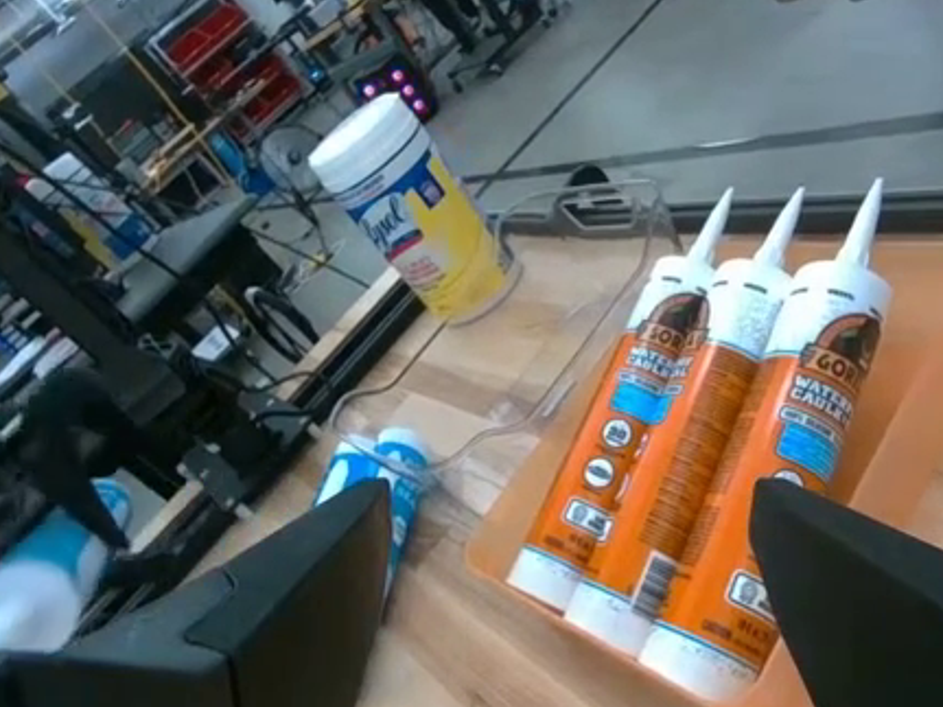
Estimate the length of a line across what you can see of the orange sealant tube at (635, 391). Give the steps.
True size ≈ 21.7 cm
Edges: (538, 598), (702, 252)
Apparent size = √((702 − 538)² + (598 − 252)²) = 383 px
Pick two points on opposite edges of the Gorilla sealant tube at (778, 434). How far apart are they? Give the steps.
True size ≈ 4.6 cm
Edges: (738, 418), (836, 457)
Apparent size = √((836 − 738)² + (457 − 418)²) = 105 px
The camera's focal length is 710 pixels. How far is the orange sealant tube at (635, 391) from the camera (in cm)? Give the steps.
Depth = focal length × true size ÷ apparent size = 710 × 21.7 ÷ 383 = 40.2 cm
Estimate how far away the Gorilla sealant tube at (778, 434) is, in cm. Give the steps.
Depth = focal length × true size ÷ apparent size = 710 × 4.6 ÷ 105 = 31.1 cm
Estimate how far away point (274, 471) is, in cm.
73.6
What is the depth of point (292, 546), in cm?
7.9
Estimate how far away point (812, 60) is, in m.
2.51
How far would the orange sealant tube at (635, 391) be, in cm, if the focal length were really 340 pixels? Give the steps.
Depth = focal length × true size ÷ apparent size = 340 × 21.7 ÷ 383 = 19.3 cm
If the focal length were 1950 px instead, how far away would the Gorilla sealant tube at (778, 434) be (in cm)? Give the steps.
Depth = focal length × true size ÷ apparent size = 1950 × 4.6 ÷ 105 = 85.4 cm
